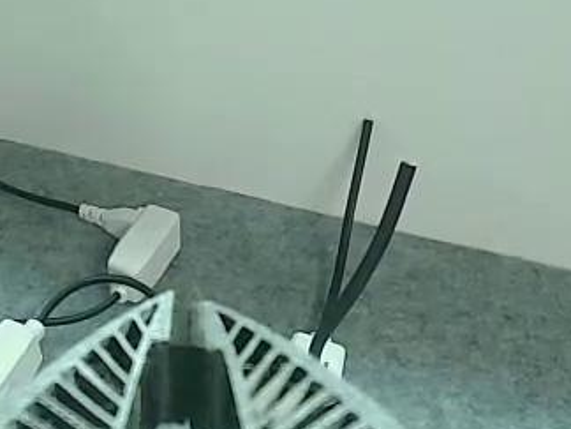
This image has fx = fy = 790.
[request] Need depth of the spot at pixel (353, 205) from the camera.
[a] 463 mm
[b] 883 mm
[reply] a
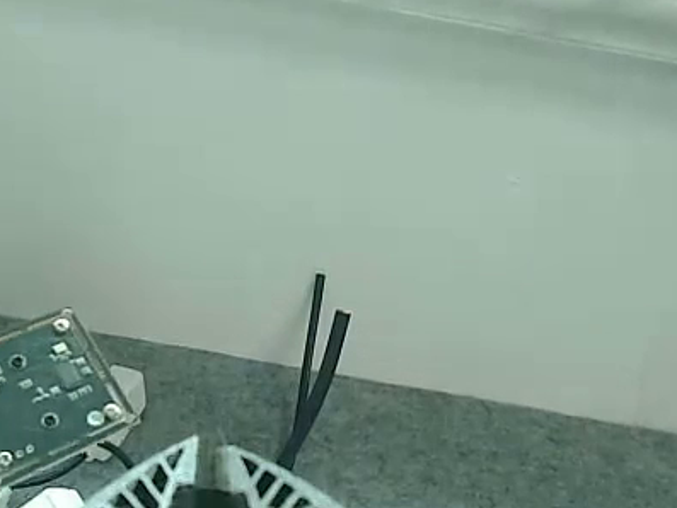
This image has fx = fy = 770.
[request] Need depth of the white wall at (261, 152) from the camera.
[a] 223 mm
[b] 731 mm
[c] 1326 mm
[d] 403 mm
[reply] d
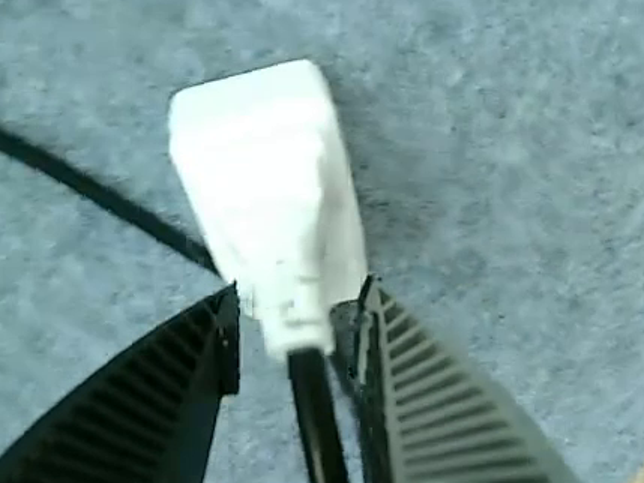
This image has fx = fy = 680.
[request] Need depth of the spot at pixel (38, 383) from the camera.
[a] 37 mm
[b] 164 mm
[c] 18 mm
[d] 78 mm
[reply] b
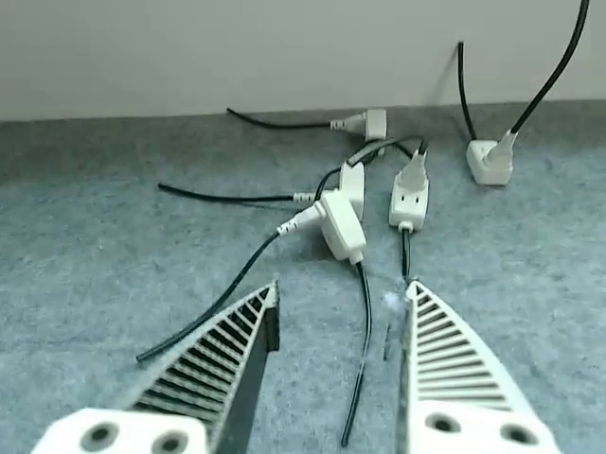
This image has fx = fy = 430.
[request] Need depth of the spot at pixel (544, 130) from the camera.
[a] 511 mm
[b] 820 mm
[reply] a
